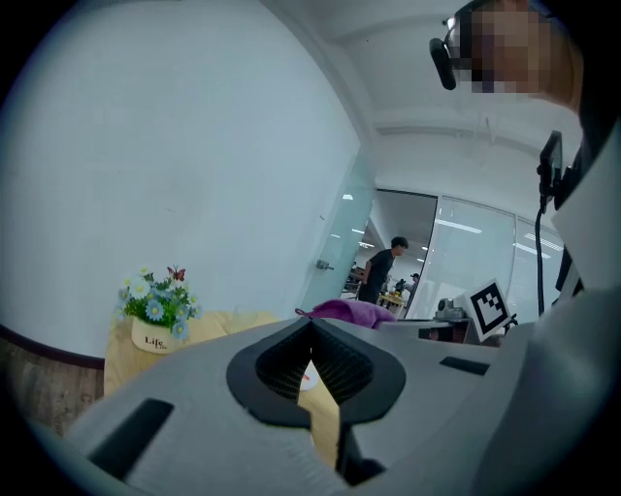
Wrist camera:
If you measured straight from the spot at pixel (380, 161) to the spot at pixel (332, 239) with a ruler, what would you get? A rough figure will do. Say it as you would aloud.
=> Six feet
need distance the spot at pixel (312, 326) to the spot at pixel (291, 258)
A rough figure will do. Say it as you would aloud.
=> Four feet
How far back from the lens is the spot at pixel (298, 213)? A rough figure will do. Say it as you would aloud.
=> Four feet
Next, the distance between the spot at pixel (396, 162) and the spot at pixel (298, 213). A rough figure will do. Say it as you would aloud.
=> Seven feet
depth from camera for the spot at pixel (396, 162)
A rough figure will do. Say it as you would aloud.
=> Six feet
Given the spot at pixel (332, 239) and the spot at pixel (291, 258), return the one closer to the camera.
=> The spot at pixel (291, 258)
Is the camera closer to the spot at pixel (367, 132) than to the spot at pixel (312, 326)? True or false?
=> False
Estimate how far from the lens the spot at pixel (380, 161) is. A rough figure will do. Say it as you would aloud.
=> Seven feet
